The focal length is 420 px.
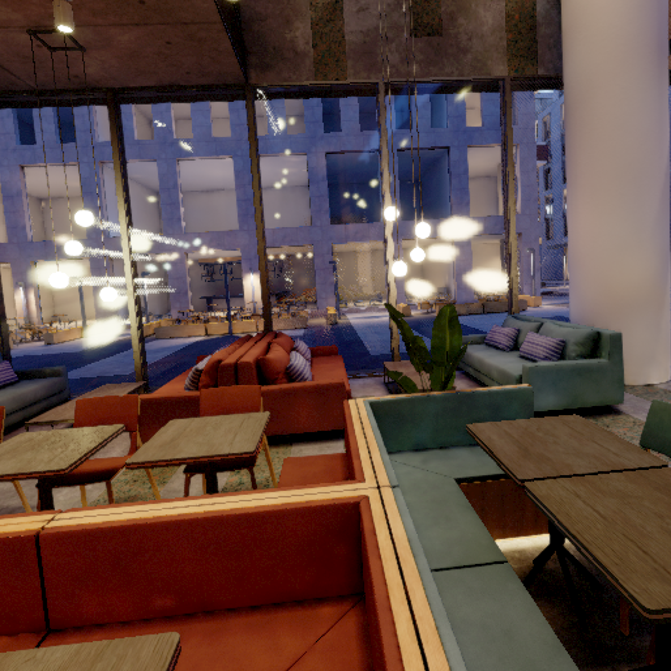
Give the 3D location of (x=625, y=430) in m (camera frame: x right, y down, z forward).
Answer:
(2.77, 0.89, 3.92)

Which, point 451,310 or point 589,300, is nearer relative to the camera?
point 451,310

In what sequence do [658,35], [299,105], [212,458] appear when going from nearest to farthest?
[212,458]
[658,35]
[299,105]

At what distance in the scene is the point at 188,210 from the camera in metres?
30.3

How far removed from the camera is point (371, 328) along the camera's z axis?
16.2m

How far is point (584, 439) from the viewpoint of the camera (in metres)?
1.98

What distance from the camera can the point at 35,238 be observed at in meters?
29.3

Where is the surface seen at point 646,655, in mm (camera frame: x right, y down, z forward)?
(1254, 1281, 1709)

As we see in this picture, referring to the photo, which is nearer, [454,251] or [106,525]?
[106,525]

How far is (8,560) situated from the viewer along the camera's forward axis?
156 centimetres

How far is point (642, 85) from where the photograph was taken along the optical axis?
15.4ft

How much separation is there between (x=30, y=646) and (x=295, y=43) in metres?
7.05

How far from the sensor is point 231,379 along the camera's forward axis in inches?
164

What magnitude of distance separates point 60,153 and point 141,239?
19.6ft

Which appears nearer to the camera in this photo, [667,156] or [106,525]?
[106,525]

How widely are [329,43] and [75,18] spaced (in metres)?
3.30

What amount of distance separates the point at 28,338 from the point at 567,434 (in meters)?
25.8

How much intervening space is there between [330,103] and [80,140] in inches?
606

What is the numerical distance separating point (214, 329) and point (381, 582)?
17.2 meters

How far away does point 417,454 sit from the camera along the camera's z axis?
2741mm

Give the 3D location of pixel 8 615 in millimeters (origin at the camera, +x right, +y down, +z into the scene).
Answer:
(-1133, 968, 1584)

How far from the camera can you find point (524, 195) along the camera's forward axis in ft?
75.3

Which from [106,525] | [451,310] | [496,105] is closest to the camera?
[106,525]
